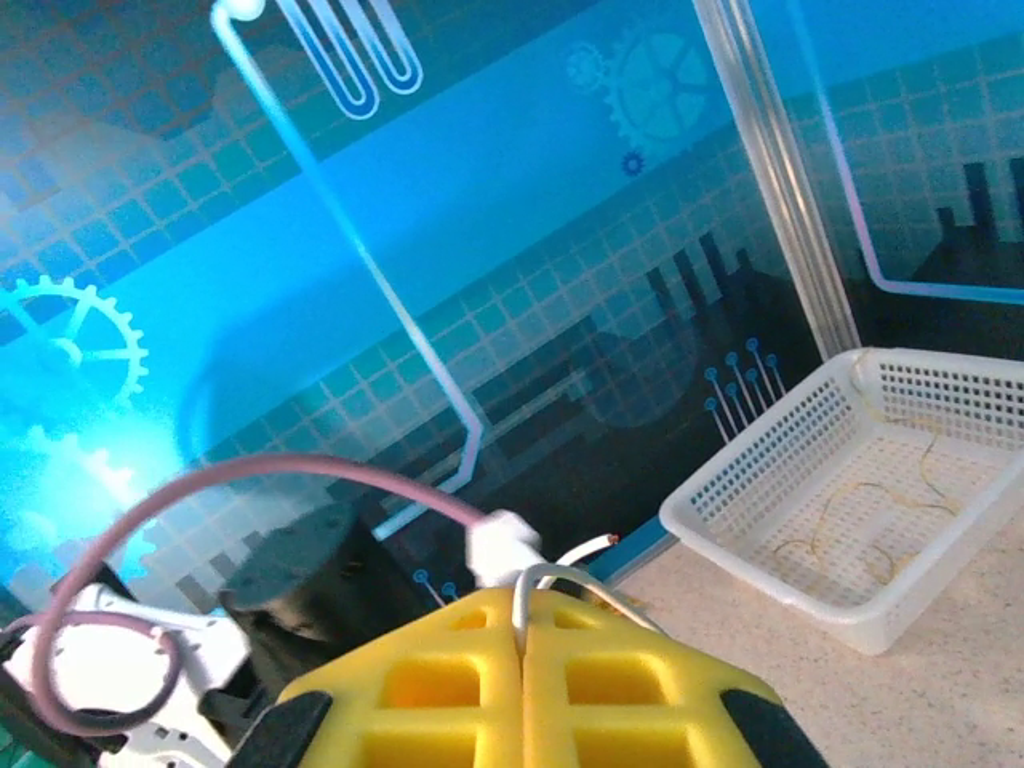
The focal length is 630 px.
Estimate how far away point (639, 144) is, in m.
0.74
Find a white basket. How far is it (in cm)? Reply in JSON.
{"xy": [887, 432], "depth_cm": 75.6}
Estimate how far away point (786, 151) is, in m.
0.78
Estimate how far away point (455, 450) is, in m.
0.76
